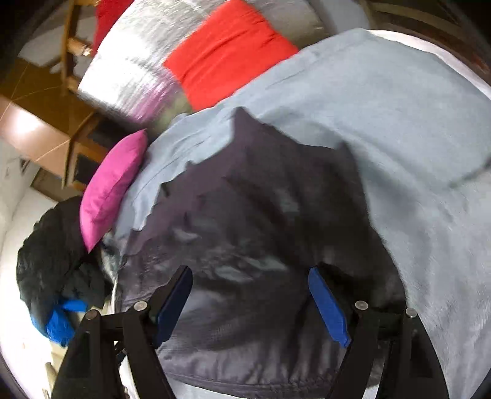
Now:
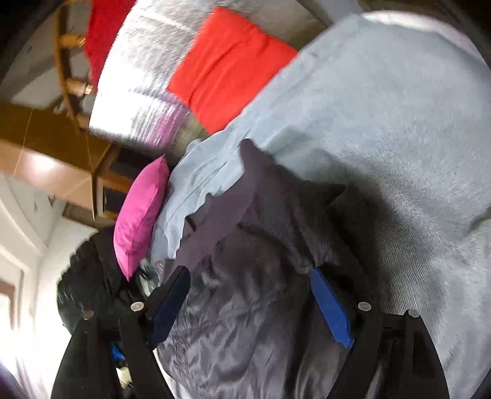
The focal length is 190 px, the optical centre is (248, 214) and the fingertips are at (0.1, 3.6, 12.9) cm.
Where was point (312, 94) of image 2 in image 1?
[309, 82]
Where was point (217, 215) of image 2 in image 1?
[196, 180]
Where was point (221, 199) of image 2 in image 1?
[203, 165]
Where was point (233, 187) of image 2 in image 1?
[218, 155]
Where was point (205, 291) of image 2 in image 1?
[179, 245]
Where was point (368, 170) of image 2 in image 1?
[359, 138]
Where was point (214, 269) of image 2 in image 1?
[190, 223]
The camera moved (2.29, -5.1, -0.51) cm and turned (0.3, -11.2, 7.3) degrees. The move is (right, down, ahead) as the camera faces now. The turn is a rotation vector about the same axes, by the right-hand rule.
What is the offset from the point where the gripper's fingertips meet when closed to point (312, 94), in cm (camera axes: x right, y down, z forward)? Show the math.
Match in image 1: (309, 82)
Lens distortion: too large to triangulate
Depth by eye ~ 22.6 cm
Right of the camera ~ 9.4 cm
Down from the camera ~ -17.7 cm
From the fingertips = (right, down, depth) - fingertips = (9.4, -17.7, 22.6) - (0.1, 3.6, 12.9) = (9.3, -21.3, 9.7) cm
Would closing now pinch that exact spot? no
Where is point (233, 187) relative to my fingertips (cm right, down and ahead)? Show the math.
Match in image 1: (218, 155)
Lens distortion: too large to triangulate
Depth by eye ~ 29.0 cm
Right of the camera = (x - centre x) * depth / focal length = (233 - 248) * 29.0 / 190 = -2.3 cm
Down from the camera = (y - centre y) * depth / focal length = (187 - 214) * 29.0 / 190 = -4.1 cm
From the fingertips = (right, down, depth) - fingertips = (-2.3, -4.1, 29.0) - (0.1, 3.6, 12.9) = (-2.4, -7.7, 16.1) cm
Would closing now pinch that exact spot? no
